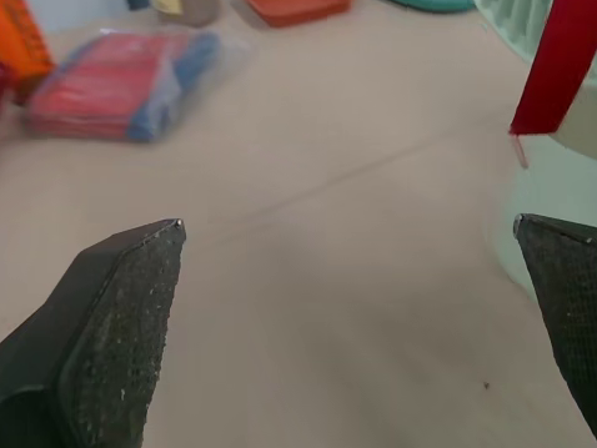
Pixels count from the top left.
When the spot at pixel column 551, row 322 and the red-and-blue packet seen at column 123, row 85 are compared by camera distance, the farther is the red-and-blue packet seen at column 123, row 85.
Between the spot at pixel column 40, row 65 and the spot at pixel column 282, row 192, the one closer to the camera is the spot at pixel column 282, row 192.
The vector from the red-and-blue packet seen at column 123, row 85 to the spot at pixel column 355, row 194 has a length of 0.204 m.
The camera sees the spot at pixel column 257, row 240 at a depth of 0.284 m.
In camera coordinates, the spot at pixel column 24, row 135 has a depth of 0.396 m.
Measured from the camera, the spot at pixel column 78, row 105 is 0.374 m away.
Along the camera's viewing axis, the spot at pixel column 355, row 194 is 0.305 m out.
